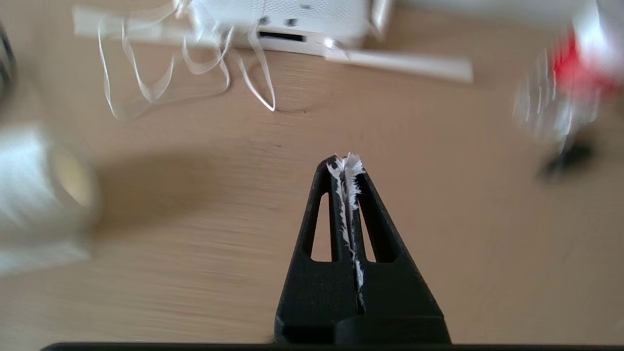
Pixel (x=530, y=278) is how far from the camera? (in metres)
0.295 metres

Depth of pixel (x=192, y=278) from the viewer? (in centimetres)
27.0 centimetres

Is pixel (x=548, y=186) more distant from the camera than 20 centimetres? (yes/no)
Yes

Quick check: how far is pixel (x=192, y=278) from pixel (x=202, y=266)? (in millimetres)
12 millimetres

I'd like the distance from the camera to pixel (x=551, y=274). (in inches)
11.7 inches

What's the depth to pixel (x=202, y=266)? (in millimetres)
274 millimetres

